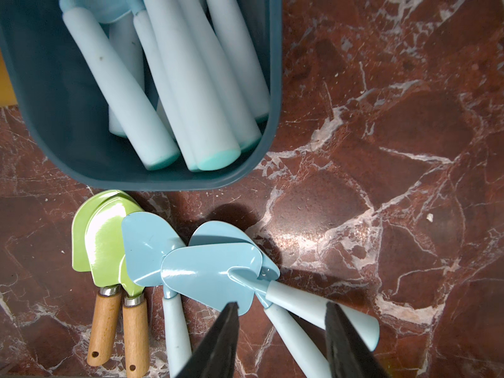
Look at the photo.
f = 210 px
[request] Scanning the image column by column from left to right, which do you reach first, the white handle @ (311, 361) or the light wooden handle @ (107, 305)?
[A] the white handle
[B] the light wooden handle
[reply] B
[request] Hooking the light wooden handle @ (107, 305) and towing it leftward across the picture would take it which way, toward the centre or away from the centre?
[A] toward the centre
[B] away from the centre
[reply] B
